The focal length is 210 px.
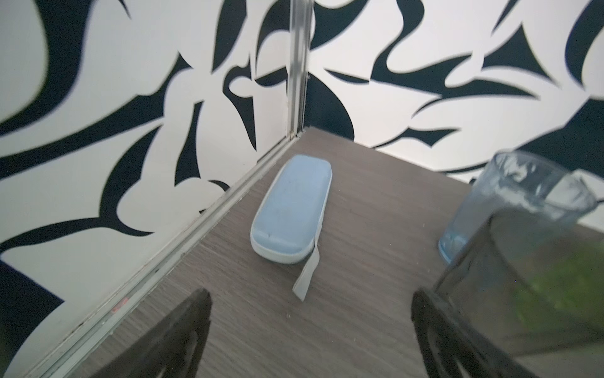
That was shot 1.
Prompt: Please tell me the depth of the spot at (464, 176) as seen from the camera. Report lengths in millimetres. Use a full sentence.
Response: As far as I can tell, the spot at (464, 176) is 455 mm from the camera.

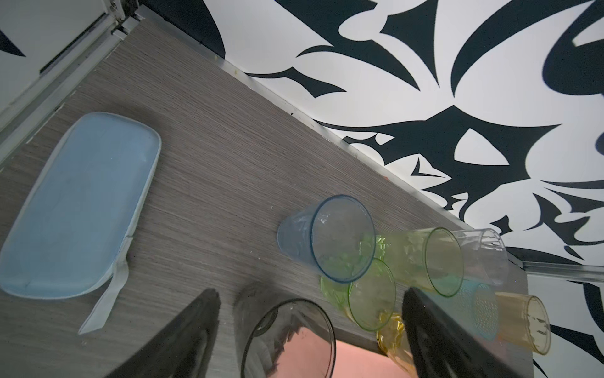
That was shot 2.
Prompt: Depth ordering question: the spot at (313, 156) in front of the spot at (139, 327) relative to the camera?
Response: No.

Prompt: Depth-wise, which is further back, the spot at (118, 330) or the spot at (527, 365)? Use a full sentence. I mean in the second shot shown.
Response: Given the spot at (118, 330) and the spot at (527, 365), the farther one from the lens is the spot at (527, 365).

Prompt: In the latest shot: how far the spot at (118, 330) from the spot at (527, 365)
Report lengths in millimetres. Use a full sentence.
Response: A straight line from the spot at (118, 330) to the spot at (527, 365) would be 919 mm long.

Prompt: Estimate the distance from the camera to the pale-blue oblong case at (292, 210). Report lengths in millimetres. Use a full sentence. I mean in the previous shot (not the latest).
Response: The camera is separated from the pale-blue oblong case at (292, 210) by 273 mm.

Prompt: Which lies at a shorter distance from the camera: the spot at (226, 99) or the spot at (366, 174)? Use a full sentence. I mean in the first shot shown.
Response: Of the spot at (226, 99) and the spot at (366, 174), the one in front from the camera's view is the spot at (226, 99).

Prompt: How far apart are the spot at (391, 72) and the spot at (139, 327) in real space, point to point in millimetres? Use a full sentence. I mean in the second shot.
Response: The estimated distance from the spot at (139, 327) to the spot at (391, 72) is 437 mm.

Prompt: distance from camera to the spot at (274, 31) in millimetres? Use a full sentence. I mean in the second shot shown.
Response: Relative to the camera, the spot at (274, 31) sits at a depth of 306 mm.

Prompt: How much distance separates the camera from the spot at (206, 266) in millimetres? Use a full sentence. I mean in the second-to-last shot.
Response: Along the camera's viewing axis, the spot at (206, 266) is 250 mm out.

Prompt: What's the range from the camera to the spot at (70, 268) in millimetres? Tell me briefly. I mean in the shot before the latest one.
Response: The depth of the spot at (70, 268) is 218 mm.

